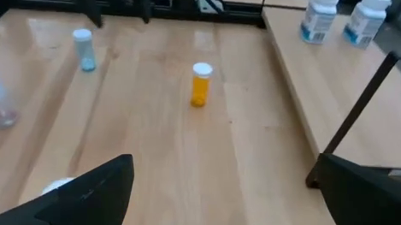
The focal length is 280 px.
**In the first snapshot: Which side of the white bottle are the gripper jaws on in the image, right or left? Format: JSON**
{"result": "left"}

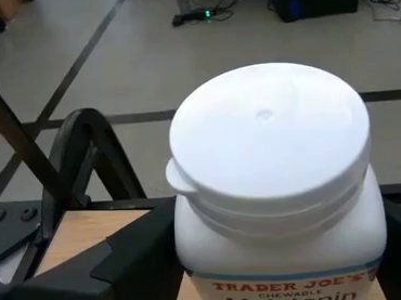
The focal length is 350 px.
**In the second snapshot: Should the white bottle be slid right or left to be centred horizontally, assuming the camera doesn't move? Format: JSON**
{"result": "left"}

